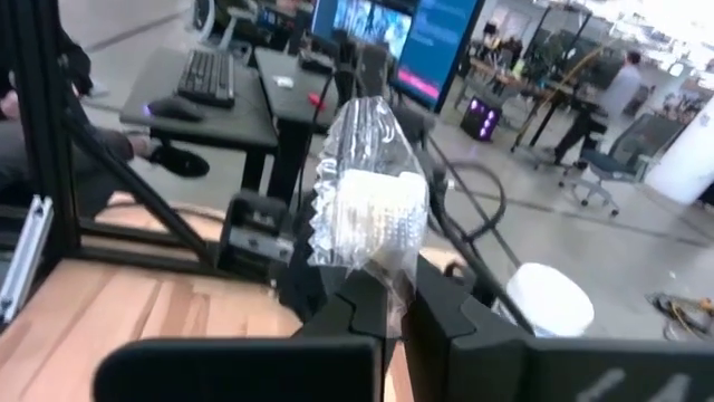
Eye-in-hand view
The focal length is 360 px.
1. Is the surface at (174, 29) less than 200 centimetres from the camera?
No.
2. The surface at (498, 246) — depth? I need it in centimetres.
Approx. 276.2 centimetres.
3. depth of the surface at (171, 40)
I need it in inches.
Approx. 156.4 inches.
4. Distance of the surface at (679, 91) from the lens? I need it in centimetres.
Approx. 448.3 centimetres.
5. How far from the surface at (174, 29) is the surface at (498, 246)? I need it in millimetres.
Approx. 4323 millimetres.
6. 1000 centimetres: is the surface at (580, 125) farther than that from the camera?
No.
